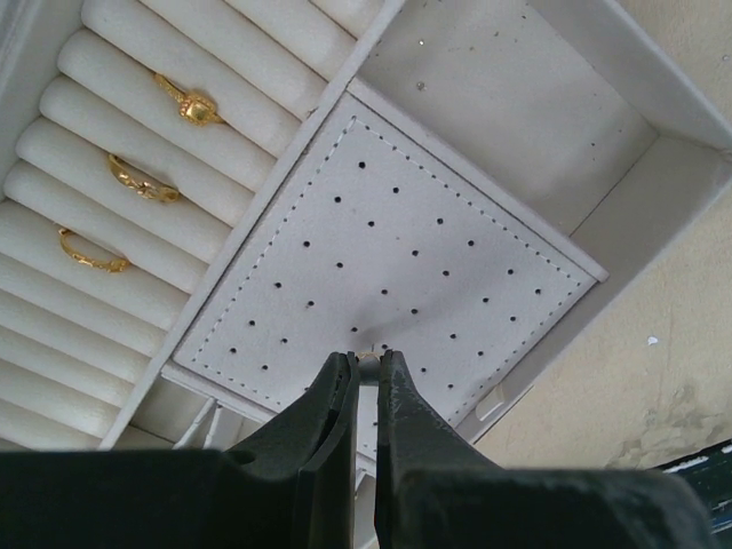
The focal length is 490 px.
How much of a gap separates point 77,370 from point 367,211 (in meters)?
0.114

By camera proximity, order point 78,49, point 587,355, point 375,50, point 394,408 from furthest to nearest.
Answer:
point 587,355, point 375,50, point 78,49, point 394,408

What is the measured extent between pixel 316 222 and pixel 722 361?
0.252 meters

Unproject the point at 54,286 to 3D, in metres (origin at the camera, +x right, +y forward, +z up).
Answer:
(-0.096, 0.157, -0.004)

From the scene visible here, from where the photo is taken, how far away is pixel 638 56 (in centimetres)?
12.5

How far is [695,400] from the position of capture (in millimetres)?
272

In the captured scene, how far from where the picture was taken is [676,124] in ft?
0.476

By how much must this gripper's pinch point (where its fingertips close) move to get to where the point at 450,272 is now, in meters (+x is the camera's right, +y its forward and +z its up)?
(0.024, 0.003, 0.027)

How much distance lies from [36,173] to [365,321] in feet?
0.340

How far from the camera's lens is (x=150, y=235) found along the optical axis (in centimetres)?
15.2

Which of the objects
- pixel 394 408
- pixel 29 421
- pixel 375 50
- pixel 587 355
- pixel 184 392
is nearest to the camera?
pixel 394 408

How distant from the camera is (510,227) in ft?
0.474

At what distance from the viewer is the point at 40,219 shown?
0.494ft

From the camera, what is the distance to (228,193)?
5.81 inches

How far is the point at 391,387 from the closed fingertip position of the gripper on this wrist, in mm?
40

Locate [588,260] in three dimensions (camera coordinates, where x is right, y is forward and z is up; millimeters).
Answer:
(69, 147, 4)

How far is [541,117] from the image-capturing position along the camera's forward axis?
162 millimetres

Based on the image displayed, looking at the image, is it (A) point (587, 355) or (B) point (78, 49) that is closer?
(B) point (78, 49)

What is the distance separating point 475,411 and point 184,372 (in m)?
0.099

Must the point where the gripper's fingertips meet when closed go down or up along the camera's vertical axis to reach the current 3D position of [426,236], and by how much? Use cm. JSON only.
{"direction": "up", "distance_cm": 3.8}

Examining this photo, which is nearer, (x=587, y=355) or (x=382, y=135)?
(x=382, y=135)

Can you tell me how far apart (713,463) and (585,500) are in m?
0.346

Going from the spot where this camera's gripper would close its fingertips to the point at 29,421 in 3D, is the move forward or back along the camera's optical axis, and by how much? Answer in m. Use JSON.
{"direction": "forward", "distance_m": 0.027}

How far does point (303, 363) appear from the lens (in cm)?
16.4

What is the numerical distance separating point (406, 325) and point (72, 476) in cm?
13.0

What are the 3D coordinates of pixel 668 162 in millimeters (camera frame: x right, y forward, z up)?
(98, 153, 36)

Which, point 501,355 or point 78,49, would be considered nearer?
point 78,49
